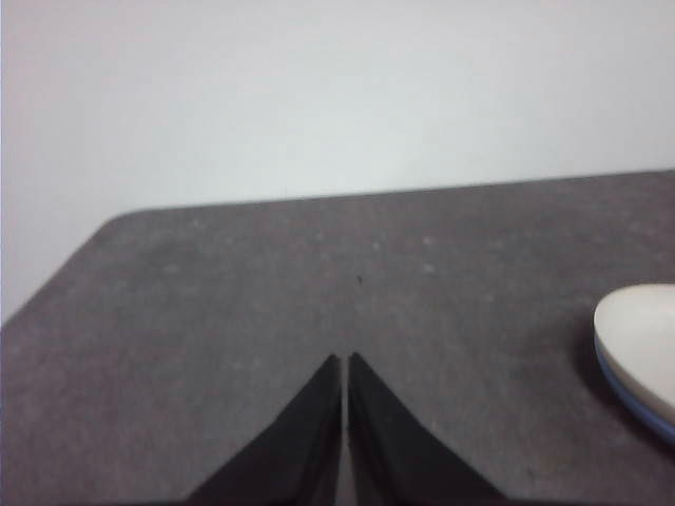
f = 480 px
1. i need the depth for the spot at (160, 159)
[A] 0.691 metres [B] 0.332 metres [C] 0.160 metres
A
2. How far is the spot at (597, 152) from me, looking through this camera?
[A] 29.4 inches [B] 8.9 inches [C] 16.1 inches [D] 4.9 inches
A
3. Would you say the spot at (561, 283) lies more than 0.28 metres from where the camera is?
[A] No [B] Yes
B
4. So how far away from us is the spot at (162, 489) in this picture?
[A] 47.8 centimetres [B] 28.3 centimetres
B
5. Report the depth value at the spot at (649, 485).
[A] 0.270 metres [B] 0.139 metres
A
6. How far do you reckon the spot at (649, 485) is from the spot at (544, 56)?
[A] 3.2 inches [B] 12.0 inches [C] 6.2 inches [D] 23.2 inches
D
